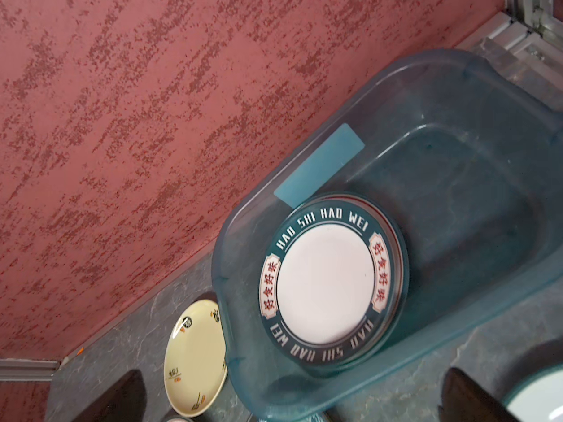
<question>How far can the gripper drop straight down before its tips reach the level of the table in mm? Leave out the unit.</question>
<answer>251</answer>
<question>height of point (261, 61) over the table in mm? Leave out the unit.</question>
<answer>158</answer>
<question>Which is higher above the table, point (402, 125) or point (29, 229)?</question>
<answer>point (29, 229)</answer>
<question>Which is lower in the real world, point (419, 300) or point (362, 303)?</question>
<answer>point (419, 300)</answer>
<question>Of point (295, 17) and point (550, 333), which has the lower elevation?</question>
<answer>point (550, 333)</answer>
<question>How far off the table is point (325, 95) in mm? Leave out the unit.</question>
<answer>61</answer>
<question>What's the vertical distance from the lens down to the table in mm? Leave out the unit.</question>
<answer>336</answer>
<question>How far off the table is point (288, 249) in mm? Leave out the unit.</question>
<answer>30</answer>
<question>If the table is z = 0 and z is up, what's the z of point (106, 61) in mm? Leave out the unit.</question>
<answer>276</answer>
